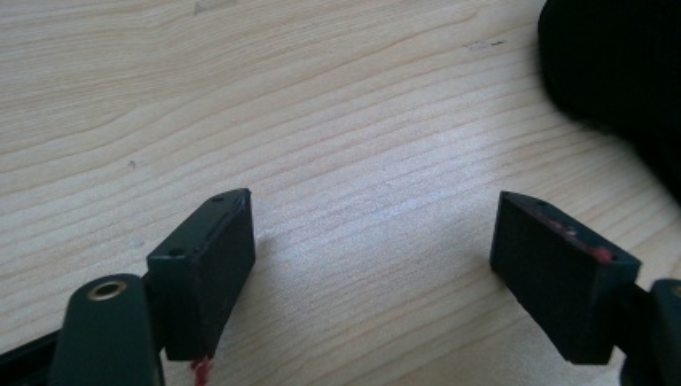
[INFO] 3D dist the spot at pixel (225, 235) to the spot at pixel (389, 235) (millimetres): 75
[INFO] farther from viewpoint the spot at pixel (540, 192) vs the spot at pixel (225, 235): spot at pixel (540, 192)
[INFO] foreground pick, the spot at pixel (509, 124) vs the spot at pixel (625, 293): spot at pixel (625, 293)
